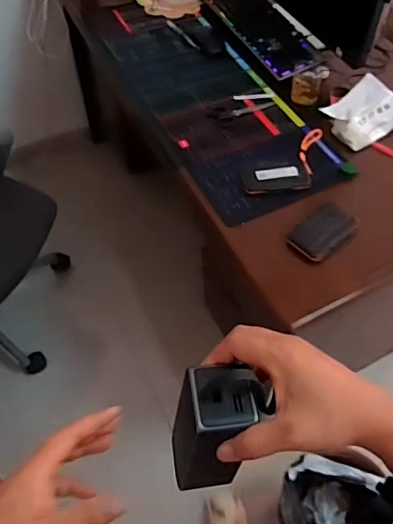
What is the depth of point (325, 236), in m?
0.860
